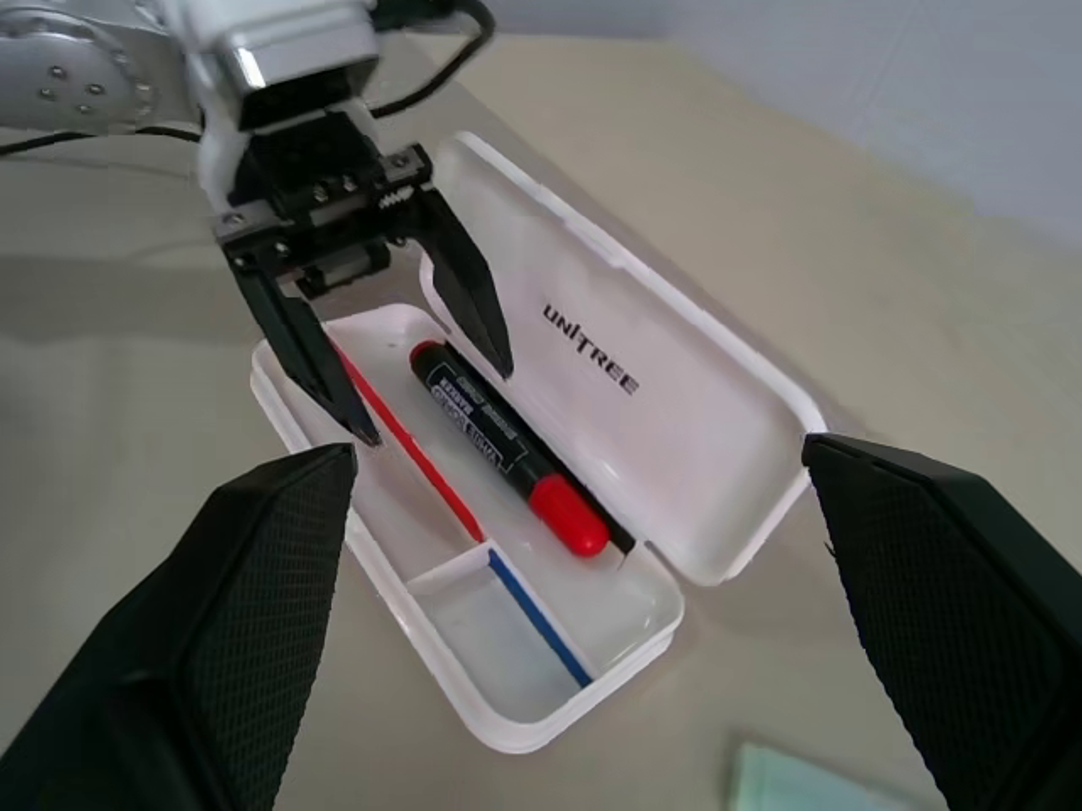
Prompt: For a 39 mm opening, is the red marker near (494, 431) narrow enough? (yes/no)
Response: yes

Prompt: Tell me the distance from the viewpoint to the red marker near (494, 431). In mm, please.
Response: Looking through the camera, the red marker near (494, 431) is about 279 mm away.

